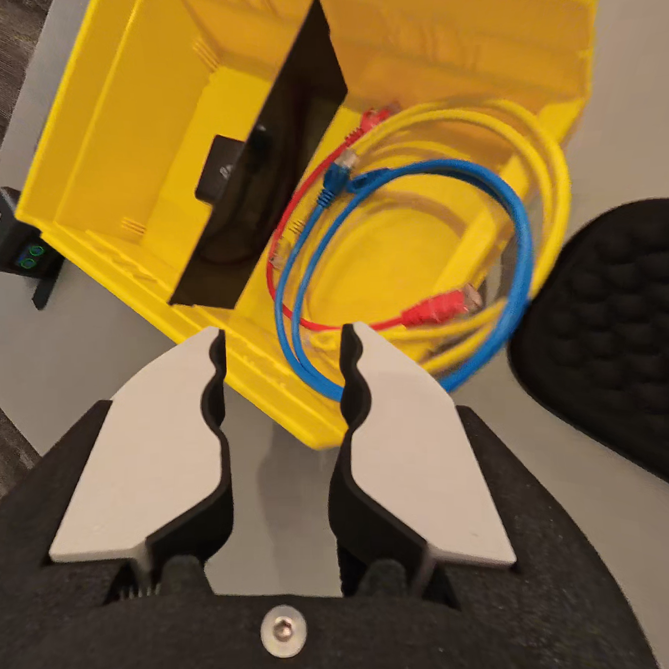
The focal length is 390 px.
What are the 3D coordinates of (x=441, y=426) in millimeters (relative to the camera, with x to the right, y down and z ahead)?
(23, 20, 89)

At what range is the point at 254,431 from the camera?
0.311 m

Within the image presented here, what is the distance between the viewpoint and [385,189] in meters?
0.286

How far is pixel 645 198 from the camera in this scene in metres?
0.232

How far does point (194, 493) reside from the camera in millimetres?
67

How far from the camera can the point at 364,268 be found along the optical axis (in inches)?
11.32

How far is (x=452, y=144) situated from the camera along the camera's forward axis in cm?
27.2

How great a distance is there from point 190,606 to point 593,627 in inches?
2.16

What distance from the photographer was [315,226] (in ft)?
0.981

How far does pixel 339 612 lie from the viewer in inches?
1.95

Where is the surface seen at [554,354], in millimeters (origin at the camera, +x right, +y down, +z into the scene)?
(121, 12, 236)

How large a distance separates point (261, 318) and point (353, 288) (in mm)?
78

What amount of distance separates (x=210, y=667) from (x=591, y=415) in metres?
0.241

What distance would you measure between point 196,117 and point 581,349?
34.4 cm

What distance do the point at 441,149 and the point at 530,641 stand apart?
279 mm

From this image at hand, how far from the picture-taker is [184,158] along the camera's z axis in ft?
1.133

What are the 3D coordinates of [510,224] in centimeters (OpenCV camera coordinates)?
(9.1, -5.8, 22.3)
